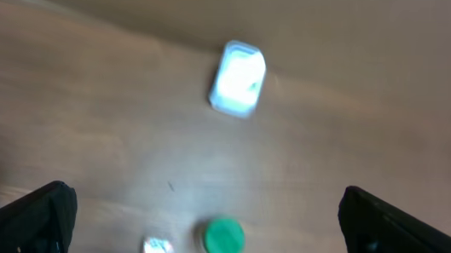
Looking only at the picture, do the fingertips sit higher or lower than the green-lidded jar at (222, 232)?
Higher.
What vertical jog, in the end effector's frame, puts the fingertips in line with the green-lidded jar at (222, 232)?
Down: 315 millimeters.
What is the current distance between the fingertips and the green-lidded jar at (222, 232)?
About 394 millimeters.
